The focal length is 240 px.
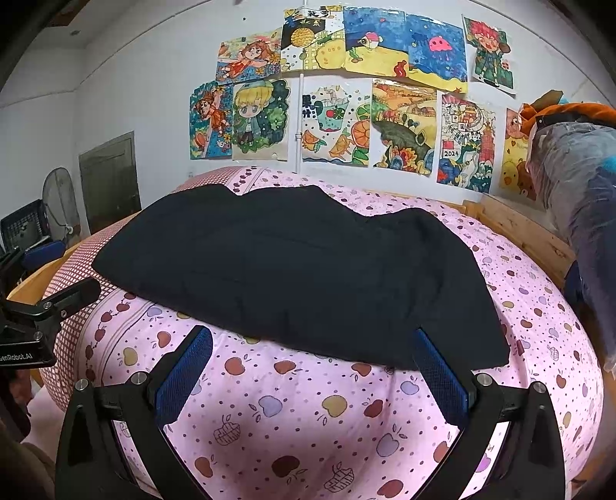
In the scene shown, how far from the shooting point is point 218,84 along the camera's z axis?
30.60 inches

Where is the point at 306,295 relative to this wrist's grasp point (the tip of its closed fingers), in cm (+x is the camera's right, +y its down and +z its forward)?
(-0.3, -0.7, 7.0)

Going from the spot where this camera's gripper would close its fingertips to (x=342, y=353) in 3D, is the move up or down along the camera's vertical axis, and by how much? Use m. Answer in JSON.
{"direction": "down", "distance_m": 0.044}

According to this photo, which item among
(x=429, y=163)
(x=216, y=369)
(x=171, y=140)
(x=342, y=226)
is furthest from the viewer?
(x=171, y=140)

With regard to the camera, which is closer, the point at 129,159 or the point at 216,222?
the point at 216,222

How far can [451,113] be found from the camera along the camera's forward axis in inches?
25.99

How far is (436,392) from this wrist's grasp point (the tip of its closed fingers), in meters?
0.08

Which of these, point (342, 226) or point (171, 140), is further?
point (171, 140)

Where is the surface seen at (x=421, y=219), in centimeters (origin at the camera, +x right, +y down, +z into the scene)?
(18.1, -6.6, 34.9)

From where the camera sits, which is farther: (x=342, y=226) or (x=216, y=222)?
(x=342, y=226)

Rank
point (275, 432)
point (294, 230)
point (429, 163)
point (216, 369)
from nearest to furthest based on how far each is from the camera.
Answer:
point (275, 432)
point (216, 369)
point (294, 230)
point (429, 163)

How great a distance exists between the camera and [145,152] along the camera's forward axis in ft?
3.28

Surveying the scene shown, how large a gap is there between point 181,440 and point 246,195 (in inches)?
13.28

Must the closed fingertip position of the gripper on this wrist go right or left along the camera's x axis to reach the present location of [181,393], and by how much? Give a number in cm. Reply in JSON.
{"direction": "left", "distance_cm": 4.9}

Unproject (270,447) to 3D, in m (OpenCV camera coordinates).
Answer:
(-0.028, 0.134, 0.130)

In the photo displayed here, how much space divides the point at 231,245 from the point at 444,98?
943 millimetres

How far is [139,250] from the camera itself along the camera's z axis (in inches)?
9.44

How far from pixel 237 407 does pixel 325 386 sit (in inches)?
2.89

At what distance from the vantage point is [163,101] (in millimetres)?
845

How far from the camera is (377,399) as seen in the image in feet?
0.54

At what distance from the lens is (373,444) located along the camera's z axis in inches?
5.12

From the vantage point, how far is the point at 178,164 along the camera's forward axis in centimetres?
99.6

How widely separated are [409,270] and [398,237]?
90 mm

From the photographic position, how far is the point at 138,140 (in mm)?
971

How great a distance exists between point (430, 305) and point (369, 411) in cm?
10.9

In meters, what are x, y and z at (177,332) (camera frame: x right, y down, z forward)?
(-0.139, 0.077, 0.215)

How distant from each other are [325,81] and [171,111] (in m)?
0.78
